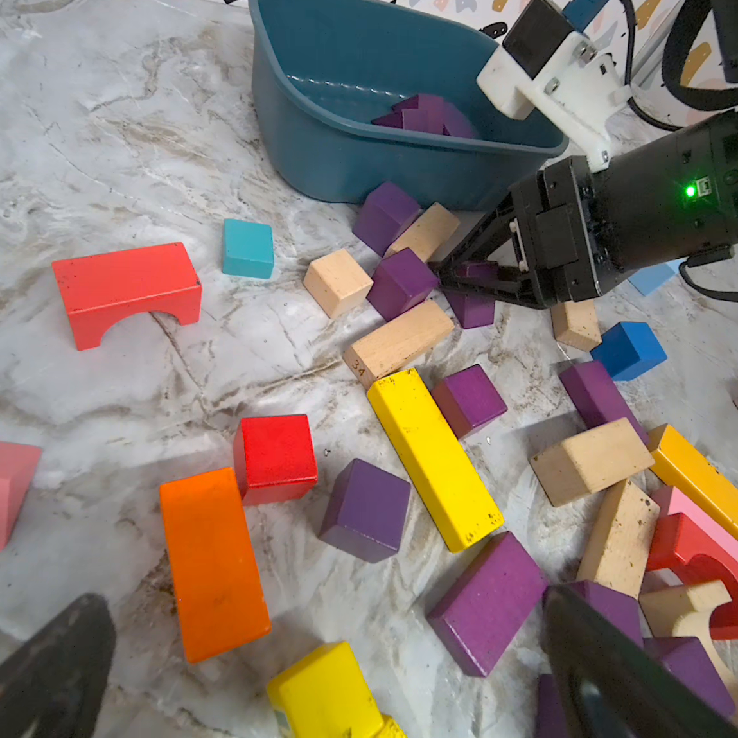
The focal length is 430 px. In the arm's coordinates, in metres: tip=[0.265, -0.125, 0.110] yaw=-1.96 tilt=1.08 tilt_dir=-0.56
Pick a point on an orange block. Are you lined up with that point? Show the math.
Orange block: at (218, 589)
Where the gripper would land if it went straight down: (270, 629)
Offset right in the picture ≈ -0.019 m
Offset up in the picture ≈ 0.012 m
Picture right, in the arm's axes = (cos(yaw), sin(yaw)) = (cos(-1.96), sin(-1.96)) = (-0.379, -0.925)
Picture up, in the arm's axes = (-sin(yaw), cos(yaw)) = (0.925, -0.379)
Move = offset right × picture right + offset up × picture up = -0.019 × (-0.379, -0.925) + 0.012 × (0.925, -0.379) = (0.018, 0.013) m
Goal = tip + move = (0.265, -0.125) + (0.018, 0.013) = (0.283, -0.112) m
Length of the move = √(0.018² + 0.013²) = 0.022 m
Lined up (within 0.02 m)? 0.022 ≥ 0.02, so no
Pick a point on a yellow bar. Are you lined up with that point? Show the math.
Yellow bar: at (445, 476)
Where the gripper would land if it went straight down: (270, 629)
Offset right in the picture ≈ 0.086 m
Offset up in the picture ≈ 0.064 m
Picture right, in the arm's axes = (cos(yaw), sin(yaw)) = (cos(-1.96), sin(-1.96)) = (-0.379, -0.925)
Picture up, in the arm's axes = (-sin(yaw), cos(yaw)) = (0.925, -0.379)
Move = offset right × picture right + offset up × picture up = 0.086 × (-0.379, -0.925) + 0.064 × (0.925, -0.379) = (0.027, -0.104) m
Goal = tip + move = (0.265, -0.125) + (0.027, -0.104) = (0.292, -0.229) m
Length of the move = √(0.027² + (-0.104)²) = 0.107 m
Lined up (within 0.02 m)? 0.107 ≥ 0.02, so no
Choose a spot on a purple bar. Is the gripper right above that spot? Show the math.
Purple bar: at (479, 616)
Where the gripper would land if it went straight down: (270, 629)
Offset right in the picture ≈ 0.095 m
Offset up in the picture ≈ 0.008 m
Picture right, in the arm's axes = (cos(yaw), sin(yaw)) = (cos(-1.96), sin(-1.96)) = (-0.379, -0.925)
Picture up, in the arm's axes = (-sin(yaw), cos(yaw)) = (0.925, -0.379)
Move = offset right × picture right + offset up × picture up = 0.095 × (-0.379, -0.925) + 0.008 × (0.925, -0.379) = (-0.029, -0.091) m
Goal = tip + move = (0.265, -0.125) + (-0.029, -0.091) = (0.236, -0.216) m
Length of the move = √((-0.029)² + (-0.091)²) = 0.096 m
Lined up (within 0.02 m)? 0.096 ≥ 0.02, so no
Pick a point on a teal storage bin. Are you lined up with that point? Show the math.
Teal storage bin: at (351, 54)
Where the gripper would land if it went straight down: (270, 629)
Offset right in the picture ≈ 0.033 m
Offset up in the picture ≈ 0.379 m
Picture right, in the arm's axes = (cos(yaw), sin(yaw)) = (cos(-1.96), sin(-1.96)) = (-0.379, -0.925)
Picture up, in the arm's axes = (-sin(yaw), cos(yaw)) = (0.925, -0.379)
Move = offset right × picture right + offset up × picture up = 0.033 × (-0.379, -0.925) + 0.379 × (0.925, -0.379) = (0.338, -0.174) m
Goal = tip + move = (0.265, -0.125) + (0.338, -0.174) = (0.603, -0.299) m
Length of the move = √(0.338² + (-0.174)²) = 0.380 m
Lined up (within 0.02 m)? 0.380 ≥ 0.02, so no
